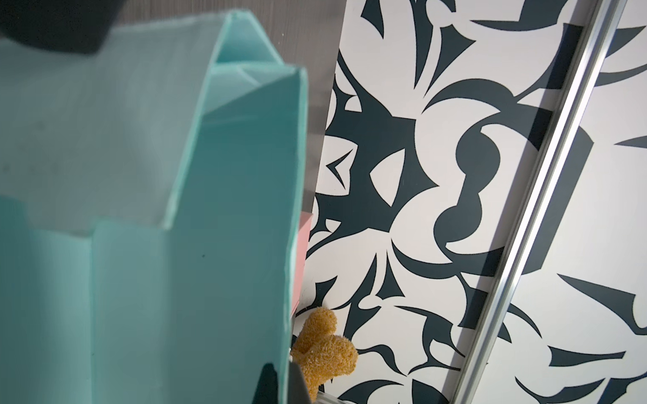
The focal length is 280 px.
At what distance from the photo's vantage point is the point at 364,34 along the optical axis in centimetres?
62.3

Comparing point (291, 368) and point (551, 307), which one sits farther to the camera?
point (551, 307)

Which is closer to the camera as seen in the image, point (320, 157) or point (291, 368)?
point (291, 368)

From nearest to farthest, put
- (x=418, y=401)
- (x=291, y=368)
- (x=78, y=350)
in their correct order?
(x=291, y=368)
(x=78, y=350)
(x=418, y=401)

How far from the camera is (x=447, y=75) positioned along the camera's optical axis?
0.620m

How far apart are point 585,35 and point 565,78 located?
0.064 meters

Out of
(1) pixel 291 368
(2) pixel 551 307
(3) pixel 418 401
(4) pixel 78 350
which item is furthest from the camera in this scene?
(3) pixel 418 401

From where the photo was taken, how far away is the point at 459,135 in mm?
635

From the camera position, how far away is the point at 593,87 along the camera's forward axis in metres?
0.584

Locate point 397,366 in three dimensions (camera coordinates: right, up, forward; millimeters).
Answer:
(185, -398, 751)

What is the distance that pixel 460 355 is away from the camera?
2.364ft

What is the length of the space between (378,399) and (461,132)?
663 mm

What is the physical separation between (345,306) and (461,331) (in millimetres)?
268

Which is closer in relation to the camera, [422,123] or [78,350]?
[78,350]

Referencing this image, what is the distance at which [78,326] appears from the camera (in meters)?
0.123

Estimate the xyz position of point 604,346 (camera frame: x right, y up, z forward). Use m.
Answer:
(0.571, -0.281, 0.664)

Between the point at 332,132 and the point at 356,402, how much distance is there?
2.240ft

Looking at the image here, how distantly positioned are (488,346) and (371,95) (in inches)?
22.96

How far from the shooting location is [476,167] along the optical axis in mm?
641

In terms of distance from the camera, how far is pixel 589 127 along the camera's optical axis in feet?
1.977

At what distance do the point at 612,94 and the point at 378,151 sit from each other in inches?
15.81

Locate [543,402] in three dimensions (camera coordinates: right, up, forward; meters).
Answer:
(0.491, -0.426, 0.703)

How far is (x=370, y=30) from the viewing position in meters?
0.621
